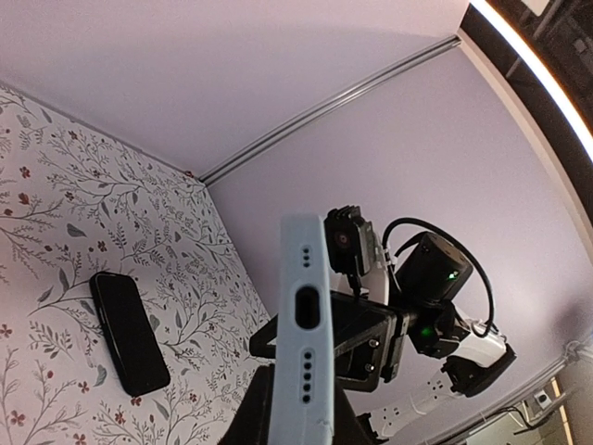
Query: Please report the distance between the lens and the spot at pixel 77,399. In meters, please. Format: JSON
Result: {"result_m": 0.212}
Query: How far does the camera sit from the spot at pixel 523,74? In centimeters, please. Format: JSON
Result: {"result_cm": 191.5}
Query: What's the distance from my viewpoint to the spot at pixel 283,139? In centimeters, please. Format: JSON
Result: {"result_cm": 91.4}
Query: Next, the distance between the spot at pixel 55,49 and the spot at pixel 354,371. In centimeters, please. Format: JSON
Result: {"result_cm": 52.4}
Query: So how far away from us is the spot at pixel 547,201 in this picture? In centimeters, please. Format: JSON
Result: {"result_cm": 72.6}
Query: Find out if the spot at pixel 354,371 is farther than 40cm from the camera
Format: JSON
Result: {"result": false}
